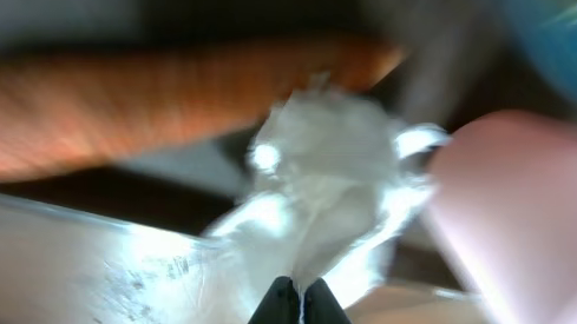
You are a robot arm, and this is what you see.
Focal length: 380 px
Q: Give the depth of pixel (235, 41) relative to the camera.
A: 12.9 cm
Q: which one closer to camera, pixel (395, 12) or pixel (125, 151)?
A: Pixel (125, 151)
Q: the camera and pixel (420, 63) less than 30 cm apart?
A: Yes
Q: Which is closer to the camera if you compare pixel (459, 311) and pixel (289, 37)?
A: Pixel (289, 37)
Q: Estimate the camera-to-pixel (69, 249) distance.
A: 15.0 cm
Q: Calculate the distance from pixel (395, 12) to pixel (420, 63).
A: 2.3 cm
